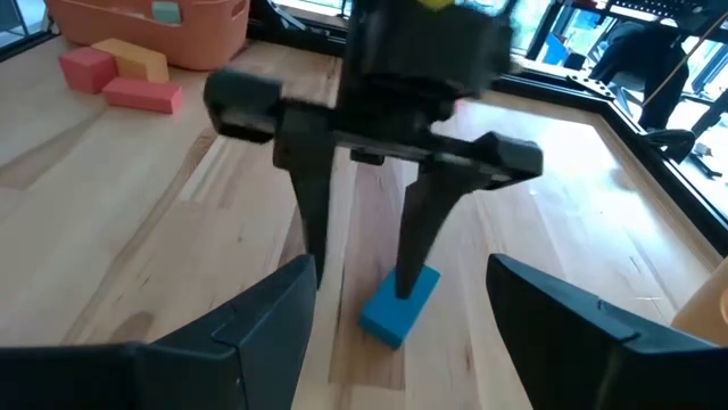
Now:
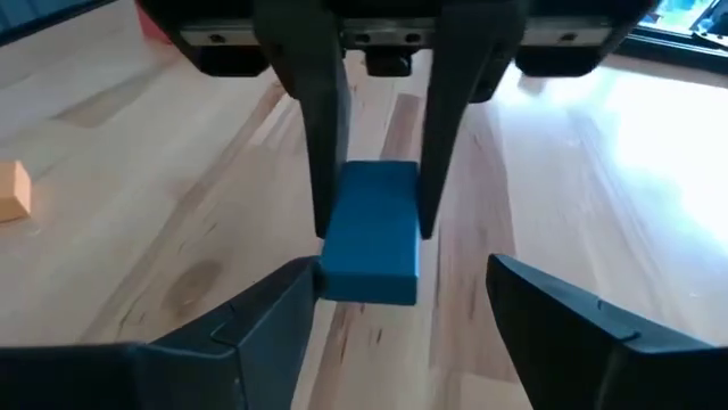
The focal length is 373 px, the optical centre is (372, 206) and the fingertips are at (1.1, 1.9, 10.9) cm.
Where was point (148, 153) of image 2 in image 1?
[80, 214]
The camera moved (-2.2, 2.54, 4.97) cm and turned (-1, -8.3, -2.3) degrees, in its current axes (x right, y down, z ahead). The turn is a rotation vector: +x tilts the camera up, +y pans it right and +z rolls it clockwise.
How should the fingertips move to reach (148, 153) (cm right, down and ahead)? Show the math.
In image 1: (80, 214)
Lens distortion: small
Without the rotation = (80, 214) rotated by (1, 8.3, 2.3) degrees = (159, 197)
Parallax in y = 197 - 153 = 44 px
Pixels from centre = 197 - 206 = -9 px
Depth = (focal length * move down - pixels from centre * move ahead) / parallax = (373 * 2.54 - (-9) * 4.97) / 44 = (947.42 - (-44.73)) / 44 = 992.15 / 44 = 22.5 cm
Right of the camera = (x - centre x) * depth / focal length = (148 - 372) * 22.5 / 373 = -13.5 cm
Down from the camera = (y - centre y) * depth / focal length = (153 - 206) * 22.5 / 373 = -3.2 cm
Offset = (right, down, depth) - fingertips = (-13.5, -3.2, 22.5) - (1.1, 1.9, 10.9) = (-14.6, -5.1, 11.6) cm
Between the fingers? no
